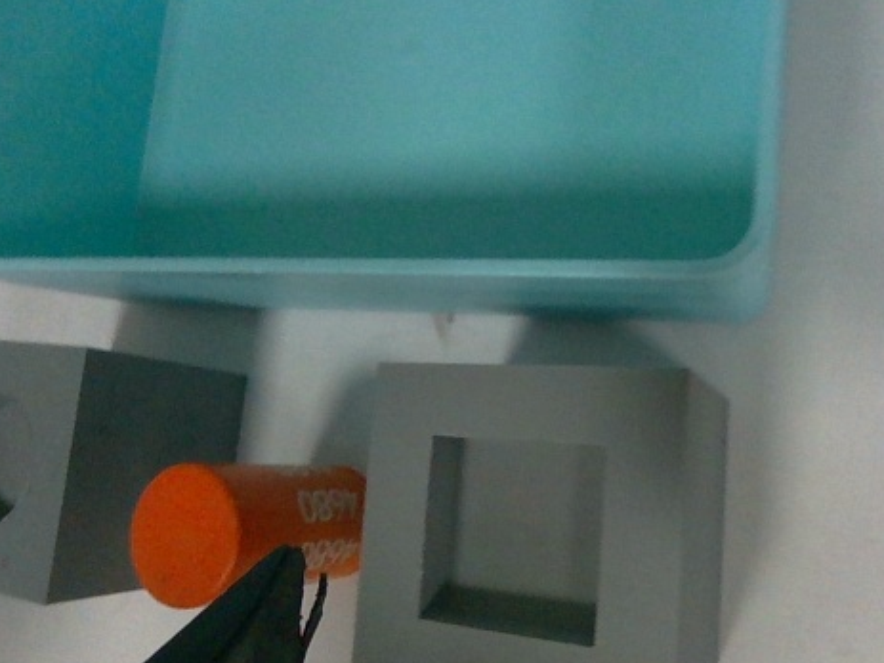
In a horizontally flipped copy of this photo, which side would the orange cylinder at (235, 528) be on compared with the square-recess cube at (539, 660), left or right? Answer: Right.
If a pointer moved straight across the picture from right to left, would it pass the orange cylinder at (235, 528) before the square-recess cube at (539, 660)? Answer: No.
Turn the image a quarter turn counterclockwise. Which of the square-recess cube at (539, 660) or the orange cylinder at (235, 528) would then be further right? Answer: The square-recess cube.
